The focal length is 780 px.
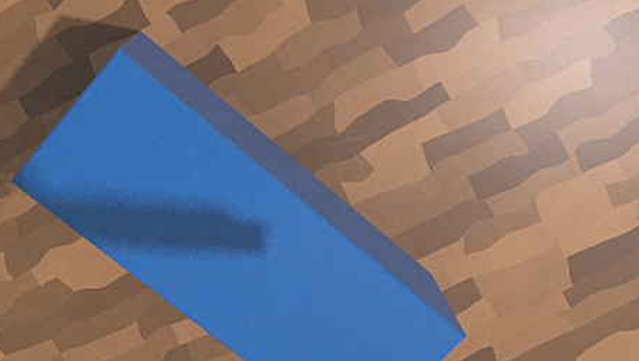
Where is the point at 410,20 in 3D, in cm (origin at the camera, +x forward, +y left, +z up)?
(29.9, -3.4, 6.1)

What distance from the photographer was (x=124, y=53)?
23.9 cm

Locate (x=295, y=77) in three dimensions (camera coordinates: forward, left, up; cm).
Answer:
(30.1, 0.9, 4.0)

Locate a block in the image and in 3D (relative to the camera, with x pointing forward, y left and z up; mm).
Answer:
(242, 239), at (259, 26, -20)

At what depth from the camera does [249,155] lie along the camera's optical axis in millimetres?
254

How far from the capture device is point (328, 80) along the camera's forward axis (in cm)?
30.3

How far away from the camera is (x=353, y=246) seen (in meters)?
0.263

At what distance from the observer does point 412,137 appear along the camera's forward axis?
0.312 metres

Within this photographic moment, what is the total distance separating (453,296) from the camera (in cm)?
33.4

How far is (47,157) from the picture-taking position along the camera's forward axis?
0.245 meters

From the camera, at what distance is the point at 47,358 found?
32.6 cm
